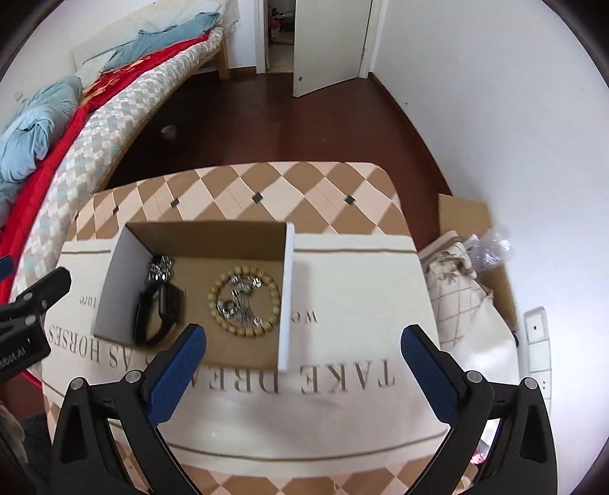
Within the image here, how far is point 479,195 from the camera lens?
0.663 metres

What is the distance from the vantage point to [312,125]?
3.654 ft

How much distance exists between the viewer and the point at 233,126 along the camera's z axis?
1.091m

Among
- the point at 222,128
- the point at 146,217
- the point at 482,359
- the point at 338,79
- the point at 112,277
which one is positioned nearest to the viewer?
the point at 112,277

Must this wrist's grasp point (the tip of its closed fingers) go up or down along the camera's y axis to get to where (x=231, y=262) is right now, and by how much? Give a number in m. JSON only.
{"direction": "up", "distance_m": 0.033}

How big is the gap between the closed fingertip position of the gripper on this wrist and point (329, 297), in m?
0.116

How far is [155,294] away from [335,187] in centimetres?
26.7

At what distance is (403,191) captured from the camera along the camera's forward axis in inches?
36.77

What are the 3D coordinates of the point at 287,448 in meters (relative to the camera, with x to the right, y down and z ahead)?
(-0.015, 0.181, 0.170)

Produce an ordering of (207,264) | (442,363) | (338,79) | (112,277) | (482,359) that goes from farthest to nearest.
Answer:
(338,79), (482,359), (207,264), (112,277), (442,363)

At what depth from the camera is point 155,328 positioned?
0.214m

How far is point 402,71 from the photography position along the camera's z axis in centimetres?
103.2

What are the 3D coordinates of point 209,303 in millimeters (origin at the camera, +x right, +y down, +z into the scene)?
(-96, 46, 226)

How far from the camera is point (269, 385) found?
199mm

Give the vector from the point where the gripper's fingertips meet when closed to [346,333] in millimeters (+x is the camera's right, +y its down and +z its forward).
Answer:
(42, 39, 96)

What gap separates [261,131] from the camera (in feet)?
3.506

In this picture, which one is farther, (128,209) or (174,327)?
(128,209)

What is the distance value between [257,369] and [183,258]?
152 millimetres

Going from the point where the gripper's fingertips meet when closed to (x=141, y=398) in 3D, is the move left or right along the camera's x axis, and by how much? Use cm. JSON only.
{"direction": "left", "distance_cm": 5.6}

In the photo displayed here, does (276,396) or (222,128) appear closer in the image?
(276,396)

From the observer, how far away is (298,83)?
116.7cm

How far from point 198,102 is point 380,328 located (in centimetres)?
175.3

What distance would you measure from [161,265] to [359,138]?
3.761ft

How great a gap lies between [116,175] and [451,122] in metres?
1.683

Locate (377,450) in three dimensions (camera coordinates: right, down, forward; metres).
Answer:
(0.075, 0.193, 0.170)

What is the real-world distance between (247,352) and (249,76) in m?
2.072

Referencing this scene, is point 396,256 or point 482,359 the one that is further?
point 482,359
